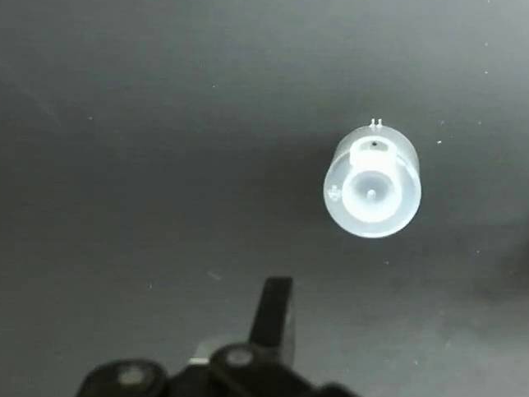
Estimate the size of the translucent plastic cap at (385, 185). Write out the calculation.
Physical span ≈ 5.7 cm
Endpoints: (331, 164), (419, 199)
Span in the image = √((419 - 331)² + (199 - 164)²) = 95 px
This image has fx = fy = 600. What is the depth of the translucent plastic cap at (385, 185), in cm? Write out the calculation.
Distance = focal length × physical span / span in the image = 600 × 5.7 / 95 = 36.0 cm
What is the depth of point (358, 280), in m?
0.449
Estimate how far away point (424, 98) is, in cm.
39.2
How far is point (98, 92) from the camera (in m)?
0.407
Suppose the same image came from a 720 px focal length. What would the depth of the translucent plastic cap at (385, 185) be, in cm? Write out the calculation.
Distance = focal length × physical span / span in the image = 720 × 5.7 / 95 = 43.2 cm
